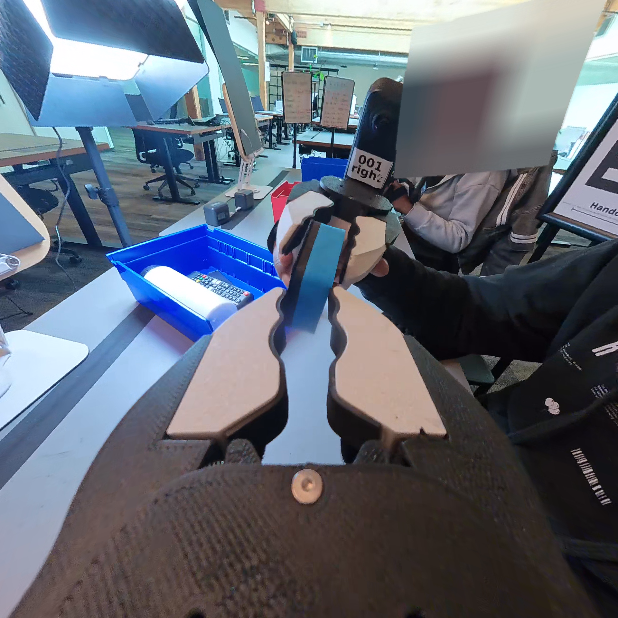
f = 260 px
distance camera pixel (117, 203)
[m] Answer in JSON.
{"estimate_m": 0.632}
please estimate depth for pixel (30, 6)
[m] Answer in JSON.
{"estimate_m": 0.268}
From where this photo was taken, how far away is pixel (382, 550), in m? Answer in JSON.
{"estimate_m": 0.042}
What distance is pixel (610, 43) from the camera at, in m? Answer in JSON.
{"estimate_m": 3.929}
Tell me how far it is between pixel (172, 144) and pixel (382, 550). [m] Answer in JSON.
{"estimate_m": 4.040}
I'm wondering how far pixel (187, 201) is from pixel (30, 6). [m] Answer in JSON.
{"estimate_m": 3.266}
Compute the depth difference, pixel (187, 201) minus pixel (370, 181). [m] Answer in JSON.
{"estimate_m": 2.888}
